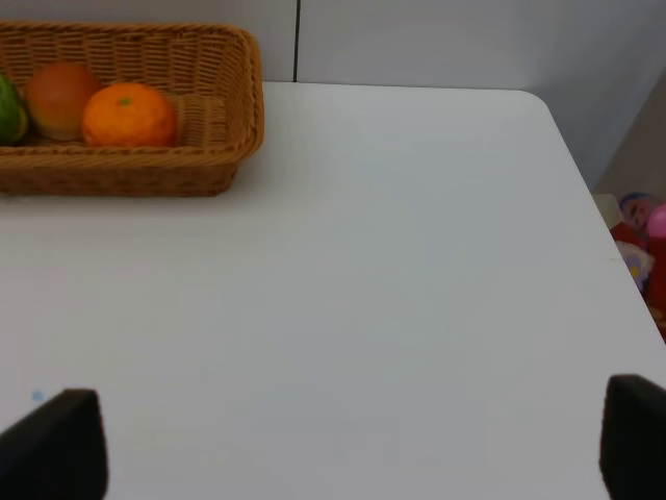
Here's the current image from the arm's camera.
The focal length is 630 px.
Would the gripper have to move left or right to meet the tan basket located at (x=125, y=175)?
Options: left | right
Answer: left
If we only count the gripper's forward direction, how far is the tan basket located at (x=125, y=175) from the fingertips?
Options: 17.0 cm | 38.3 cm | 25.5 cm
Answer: 38.3 cm
